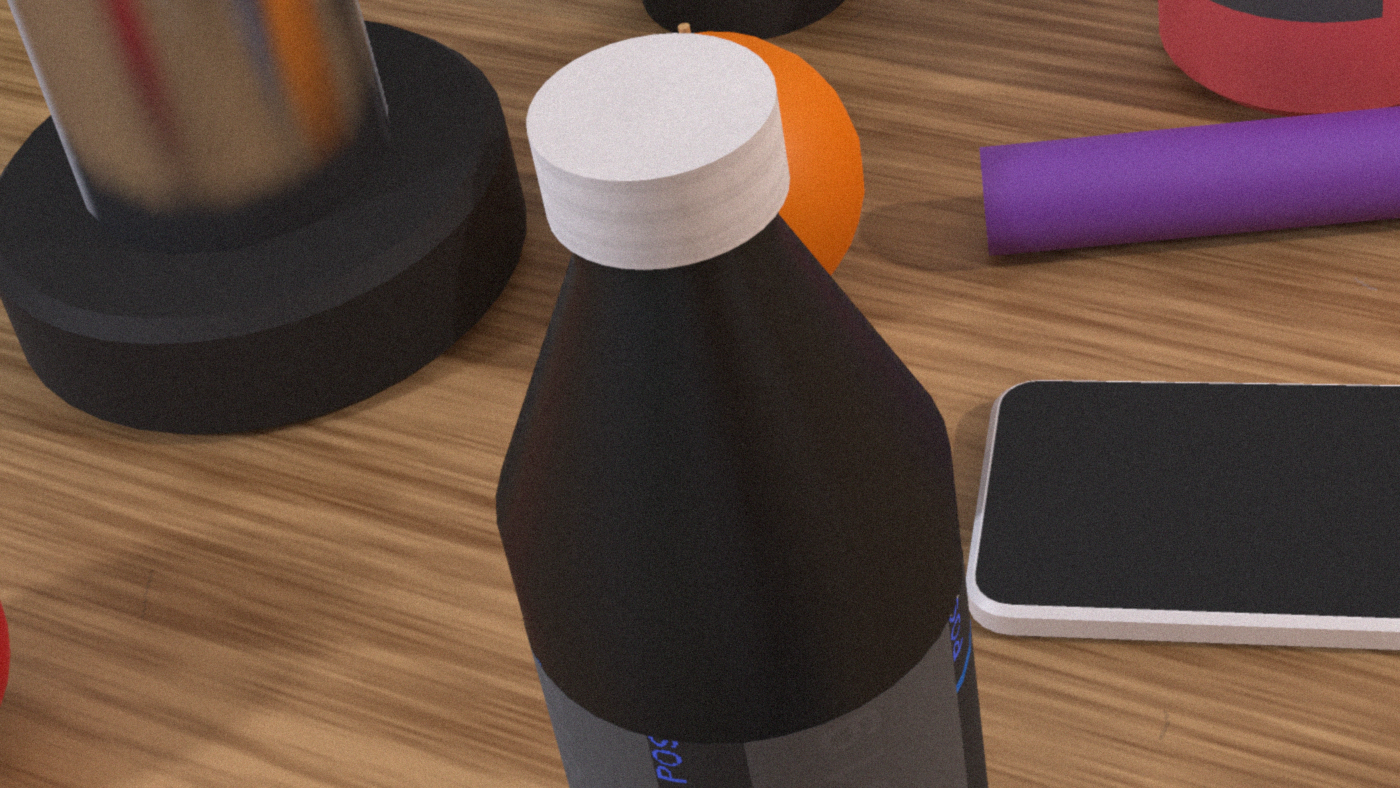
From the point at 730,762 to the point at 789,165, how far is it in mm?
229

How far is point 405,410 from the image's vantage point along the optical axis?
1.867ft

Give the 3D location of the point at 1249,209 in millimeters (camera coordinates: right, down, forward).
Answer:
(123, -41, 558)

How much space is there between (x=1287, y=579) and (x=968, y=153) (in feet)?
0.55

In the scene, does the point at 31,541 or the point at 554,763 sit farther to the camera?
the point at 31,541

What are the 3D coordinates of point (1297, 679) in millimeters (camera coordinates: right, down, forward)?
(113, 54, 472)

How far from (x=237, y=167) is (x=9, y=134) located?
0.16 m

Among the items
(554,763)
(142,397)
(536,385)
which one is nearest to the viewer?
(536,385)

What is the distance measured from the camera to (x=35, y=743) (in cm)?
50.7

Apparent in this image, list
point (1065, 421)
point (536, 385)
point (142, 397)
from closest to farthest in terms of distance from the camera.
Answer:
point (536, 385) < point (1065, 421) < point (142, 397)

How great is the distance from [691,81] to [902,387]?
53 mm

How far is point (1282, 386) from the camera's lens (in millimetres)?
521

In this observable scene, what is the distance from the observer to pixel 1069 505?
0.50m

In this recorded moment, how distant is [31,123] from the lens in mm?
684

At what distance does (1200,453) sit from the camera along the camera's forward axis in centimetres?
50.9

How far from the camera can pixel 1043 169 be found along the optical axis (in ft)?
1.84

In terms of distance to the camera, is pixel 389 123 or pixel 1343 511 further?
pixel 389 123

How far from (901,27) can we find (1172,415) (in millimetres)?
177

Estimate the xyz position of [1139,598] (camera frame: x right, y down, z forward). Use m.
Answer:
(0.085, 0.039, 0.482)

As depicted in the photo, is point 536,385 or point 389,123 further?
point 389,123

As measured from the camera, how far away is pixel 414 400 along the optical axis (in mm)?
571

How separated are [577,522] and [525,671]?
0.19 metres

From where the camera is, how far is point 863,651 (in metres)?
0.32
